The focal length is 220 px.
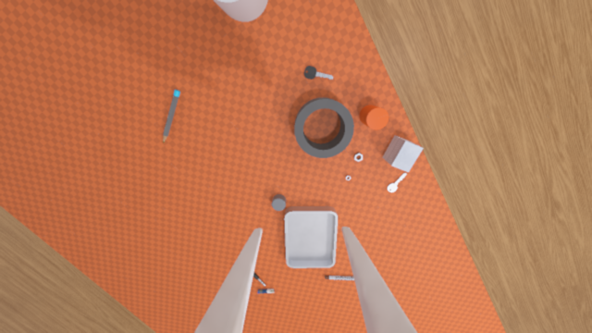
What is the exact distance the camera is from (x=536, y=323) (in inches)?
67.10

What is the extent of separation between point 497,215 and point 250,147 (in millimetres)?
1655

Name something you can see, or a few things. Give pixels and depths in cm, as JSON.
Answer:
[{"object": "key", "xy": [314, 73], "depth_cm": 41.5}, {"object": "cylinder", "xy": [374, 117], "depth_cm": 39.4}, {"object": "tray", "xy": [311, 237], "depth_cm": 54.2}, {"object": "block", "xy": [401, 154], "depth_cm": 41.9}, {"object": "pencil", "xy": [171, 114], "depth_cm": 43.7}]

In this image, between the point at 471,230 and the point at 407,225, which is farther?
the point at 471,230

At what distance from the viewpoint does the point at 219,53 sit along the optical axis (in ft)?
1.337

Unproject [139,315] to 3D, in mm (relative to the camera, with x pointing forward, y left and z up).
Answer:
(645, 451, -430)

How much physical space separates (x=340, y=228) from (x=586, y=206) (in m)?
1.844

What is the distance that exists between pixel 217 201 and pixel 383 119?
0.389m

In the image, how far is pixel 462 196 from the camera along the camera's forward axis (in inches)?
52.67

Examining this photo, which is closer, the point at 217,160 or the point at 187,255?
the point at 217,160

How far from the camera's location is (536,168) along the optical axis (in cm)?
127.3

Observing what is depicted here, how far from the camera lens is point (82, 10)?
15.21 inches

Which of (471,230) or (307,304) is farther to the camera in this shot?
(471,230)

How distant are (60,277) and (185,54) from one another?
6.969 feet

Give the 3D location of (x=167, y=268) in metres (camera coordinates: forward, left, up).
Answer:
(0.583, 0.333, -0.266)

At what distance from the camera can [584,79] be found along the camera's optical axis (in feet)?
3.637

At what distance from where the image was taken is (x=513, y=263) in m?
1.507

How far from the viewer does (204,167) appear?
1.592ft
